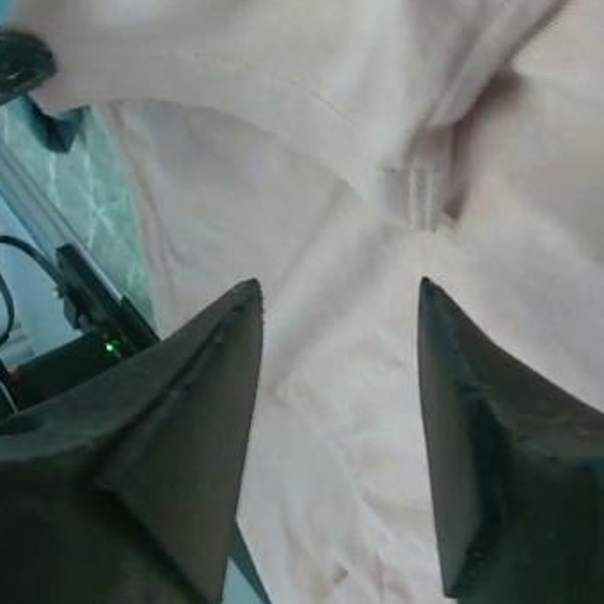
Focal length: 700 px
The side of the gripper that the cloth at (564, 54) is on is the right.
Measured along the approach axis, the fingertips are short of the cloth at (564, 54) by 3.8 cm.
